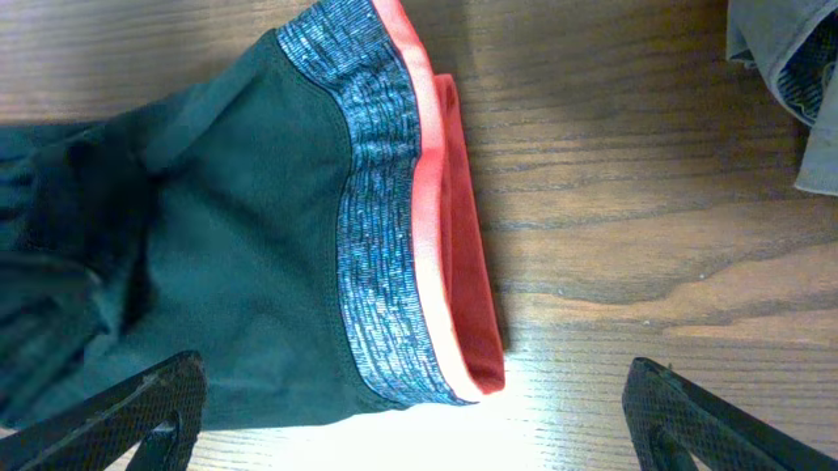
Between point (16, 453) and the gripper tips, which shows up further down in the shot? point (16, 453)
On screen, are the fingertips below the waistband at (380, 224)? yes
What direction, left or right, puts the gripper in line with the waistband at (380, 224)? left
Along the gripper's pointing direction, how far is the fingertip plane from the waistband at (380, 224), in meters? 0.085
